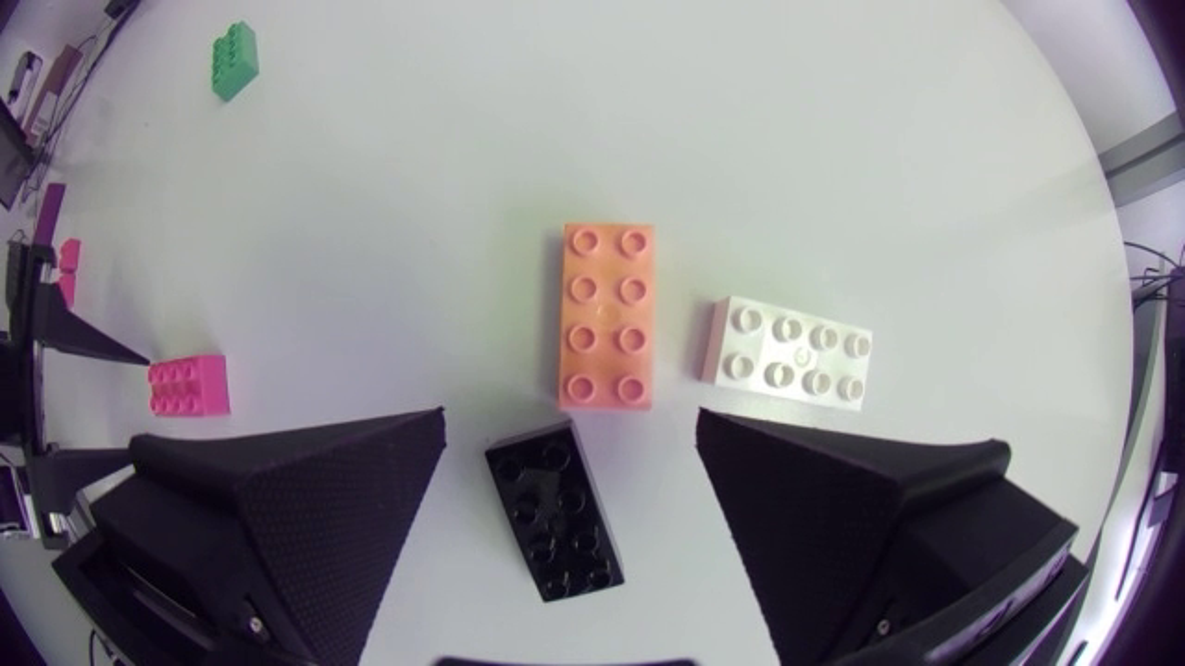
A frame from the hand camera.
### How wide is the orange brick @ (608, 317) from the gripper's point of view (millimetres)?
31 mm.

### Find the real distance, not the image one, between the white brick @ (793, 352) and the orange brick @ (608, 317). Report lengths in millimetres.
67 mm.

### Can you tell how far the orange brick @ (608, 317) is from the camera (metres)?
0.138 m.

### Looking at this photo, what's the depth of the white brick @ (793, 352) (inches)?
5.2 in.

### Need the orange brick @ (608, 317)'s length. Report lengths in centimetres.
6.2 cm.

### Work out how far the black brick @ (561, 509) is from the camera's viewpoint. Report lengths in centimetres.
13.0 cm.

